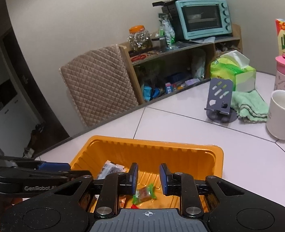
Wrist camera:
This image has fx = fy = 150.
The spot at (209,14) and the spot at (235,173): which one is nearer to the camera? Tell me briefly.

The nearer one is the spot at (235,173).

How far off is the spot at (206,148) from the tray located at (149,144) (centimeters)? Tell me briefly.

Around 9.7 centimeters, point to point.

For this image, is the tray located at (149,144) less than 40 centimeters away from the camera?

Yep

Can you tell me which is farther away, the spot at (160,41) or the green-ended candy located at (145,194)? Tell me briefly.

The more distant is the spot at (160,41).

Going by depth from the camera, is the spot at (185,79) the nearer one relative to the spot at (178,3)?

Nope

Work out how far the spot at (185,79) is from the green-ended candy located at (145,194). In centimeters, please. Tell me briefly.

Roughly 108.5 centimeters.

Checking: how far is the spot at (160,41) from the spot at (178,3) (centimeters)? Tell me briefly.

30.7 centimeters or so.

